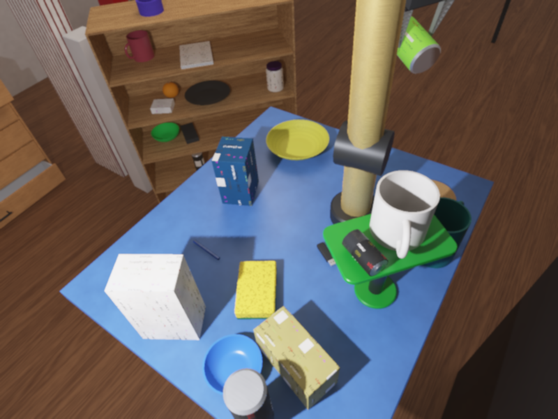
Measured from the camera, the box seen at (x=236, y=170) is 29.7 in away.
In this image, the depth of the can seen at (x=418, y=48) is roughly 31.7 in.
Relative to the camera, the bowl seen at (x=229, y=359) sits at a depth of 23.9 in.
